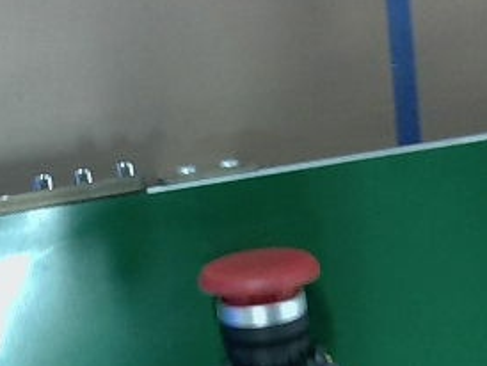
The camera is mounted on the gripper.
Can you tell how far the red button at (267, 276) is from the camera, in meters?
It's about 0.275 m away.
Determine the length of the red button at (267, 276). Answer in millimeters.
It's about 40 mm long.
